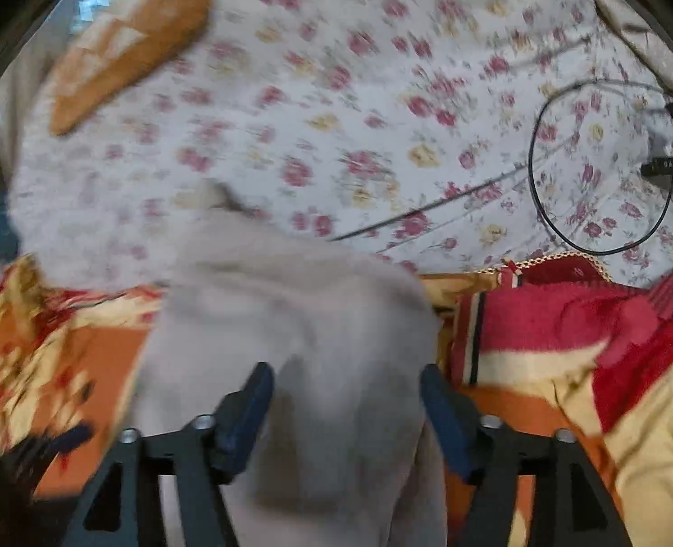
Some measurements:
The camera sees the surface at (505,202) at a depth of 22.3 cm.
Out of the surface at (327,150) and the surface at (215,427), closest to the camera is the surface at (215,427).
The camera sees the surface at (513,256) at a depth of 24.4 cm.
